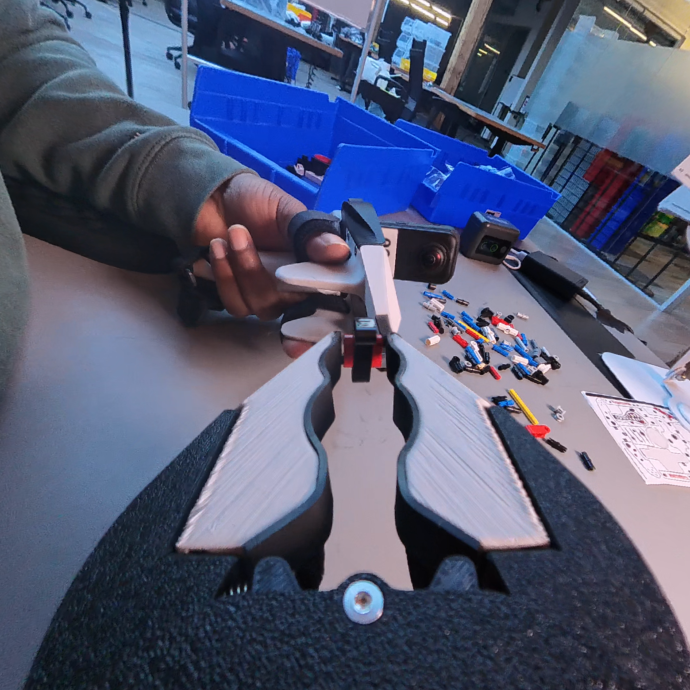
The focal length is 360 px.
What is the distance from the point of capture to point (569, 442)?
0.960 ft

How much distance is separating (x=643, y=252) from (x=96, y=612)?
18.801ft

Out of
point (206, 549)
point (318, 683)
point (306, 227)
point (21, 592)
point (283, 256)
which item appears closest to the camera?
point (318, 683)

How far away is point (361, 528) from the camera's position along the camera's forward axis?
7.30 inches

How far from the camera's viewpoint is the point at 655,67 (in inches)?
149.38

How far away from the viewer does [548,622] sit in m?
0.04

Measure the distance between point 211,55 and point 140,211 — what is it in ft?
10.29

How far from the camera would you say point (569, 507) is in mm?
65

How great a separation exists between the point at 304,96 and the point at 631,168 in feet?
16.53

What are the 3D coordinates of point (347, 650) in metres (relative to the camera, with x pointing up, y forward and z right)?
(-0.040, 0.044, 0.001)

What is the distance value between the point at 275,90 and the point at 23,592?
0.60 metres

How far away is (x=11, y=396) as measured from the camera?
0.630 ft

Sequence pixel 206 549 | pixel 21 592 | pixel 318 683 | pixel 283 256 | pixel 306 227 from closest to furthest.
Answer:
pixel 318 683 → pixel 206 549 → pixel 21 592 → pixel 306 227 → pixel 283 256

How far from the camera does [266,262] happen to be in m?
0.24

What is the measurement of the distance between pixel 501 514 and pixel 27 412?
22.4 centimetres

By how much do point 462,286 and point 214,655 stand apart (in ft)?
1.57

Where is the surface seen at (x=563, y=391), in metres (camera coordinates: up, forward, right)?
(-0.049, 0.351, 0.228)

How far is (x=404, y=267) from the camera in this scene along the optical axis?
29.5 cm

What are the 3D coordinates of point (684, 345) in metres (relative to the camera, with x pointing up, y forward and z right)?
(-0.004, 2.751, 2.802)

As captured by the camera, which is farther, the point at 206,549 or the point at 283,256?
the point at 283,256

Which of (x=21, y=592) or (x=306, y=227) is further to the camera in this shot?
(x=306, y=227)

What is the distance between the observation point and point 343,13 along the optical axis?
2084 mm

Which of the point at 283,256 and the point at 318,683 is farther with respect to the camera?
the point at 283,256
